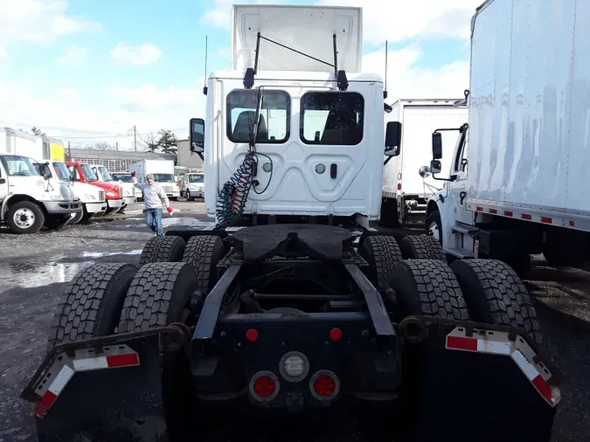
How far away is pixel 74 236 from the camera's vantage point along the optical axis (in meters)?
13.1

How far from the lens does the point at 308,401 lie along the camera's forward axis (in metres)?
2.29

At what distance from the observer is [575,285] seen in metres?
7.22

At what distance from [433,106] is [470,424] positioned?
10.8 metres

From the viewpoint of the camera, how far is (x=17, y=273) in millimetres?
8203

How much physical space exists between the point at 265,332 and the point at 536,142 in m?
3.72

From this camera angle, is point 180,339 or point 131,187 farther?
point 131,187

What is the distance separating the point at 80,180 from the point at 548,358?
18054 millimetres

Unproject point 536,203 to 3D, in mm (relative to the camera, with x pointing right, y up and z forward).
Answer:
(2355, 166, 4703)

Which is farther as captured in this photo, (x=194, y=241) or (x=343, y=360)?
(x=194, y=241)

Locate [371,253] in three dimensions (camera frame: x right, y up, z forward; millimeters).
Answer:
(723, -308, 4531)

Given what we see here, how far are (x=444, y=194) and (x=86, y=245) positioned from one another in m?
8.17

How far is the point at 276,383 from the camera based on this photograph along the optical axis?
2277 millimetres

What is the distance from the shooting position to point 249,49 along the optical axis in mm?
6082

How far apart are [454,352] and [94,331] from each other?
6.01ft

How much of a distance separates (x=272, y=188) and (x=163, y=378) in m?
3.43

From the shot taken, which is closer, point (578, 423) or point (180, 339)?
point (180, 339)

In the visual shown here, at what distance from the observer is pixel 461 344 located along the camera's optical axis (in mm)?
2297

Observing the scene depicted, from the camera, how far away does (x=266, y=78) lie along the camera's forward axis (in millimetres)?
5438

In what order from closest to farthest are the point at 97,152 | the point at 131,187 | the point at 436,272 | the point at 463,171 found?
the point at 436,272
the point at 463,171
the point at 131,187
the point at 97,152

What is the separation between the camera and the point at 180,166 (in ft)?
163

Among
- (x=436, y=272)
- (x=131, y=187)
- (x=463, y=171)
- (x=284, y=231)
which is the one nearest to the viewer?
(x=436, y=272)

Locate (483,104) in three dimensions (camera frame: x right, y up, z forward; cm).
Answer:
(241, 149, 616)
